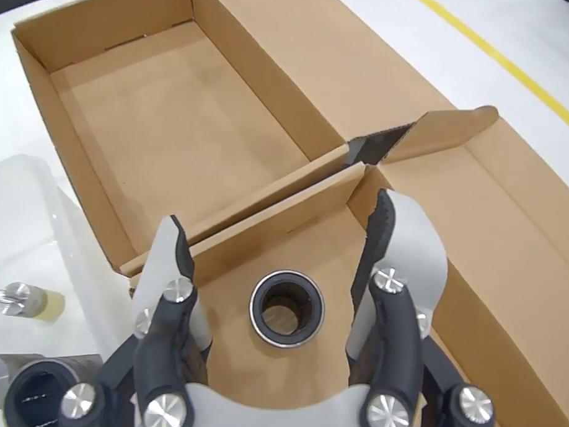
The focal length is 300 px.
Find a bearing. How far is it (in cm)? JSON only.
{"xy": [286, 292], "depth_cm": 22.9}
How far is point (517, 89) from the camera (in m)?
1.34
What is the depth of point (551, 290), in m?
0.28
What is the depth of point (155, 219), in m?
0.29
